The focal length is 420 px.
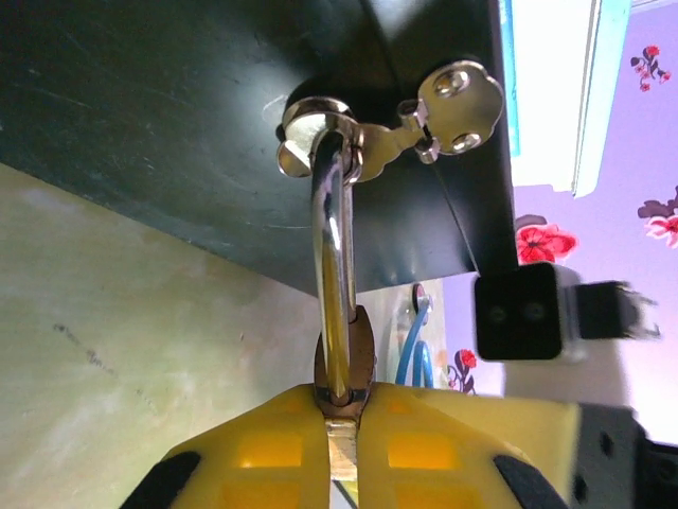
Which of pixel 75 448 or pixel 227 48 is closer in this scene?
pixel 227 48

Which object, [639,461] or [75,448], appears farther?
[639,461]

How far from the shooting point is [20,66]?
0.07m

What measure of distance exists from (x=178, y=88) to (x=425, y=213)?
0.07m

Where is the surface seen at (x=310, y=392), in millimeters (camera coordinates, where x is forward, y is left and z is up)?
(87, 6, -29)

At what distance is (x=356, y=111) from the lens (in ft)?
0.24

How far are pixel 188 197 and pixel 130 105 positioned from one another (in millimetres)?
36

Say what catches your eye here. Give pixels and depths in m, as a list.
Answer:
- metal latch [424,117]: 0.070 m

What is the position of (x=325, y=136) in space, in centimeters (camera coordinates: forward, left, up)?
(7.1, 0.2, 2.0)

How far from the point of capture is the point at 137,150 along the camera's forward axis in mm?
93

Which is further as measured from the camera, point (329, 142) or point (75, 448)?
point (75, 448)

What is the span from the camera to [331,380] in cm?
8.0

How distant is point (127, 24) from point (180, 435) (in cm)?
11.8

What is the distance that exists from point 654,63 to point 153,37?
79.4 centimetres

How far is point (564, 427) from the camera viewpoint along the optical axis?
0.10 meters

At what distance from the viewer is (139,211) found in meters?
0.12

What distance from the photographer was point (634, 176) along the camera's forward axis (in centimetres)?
61.1

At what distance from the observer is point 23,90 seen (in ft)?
0.25
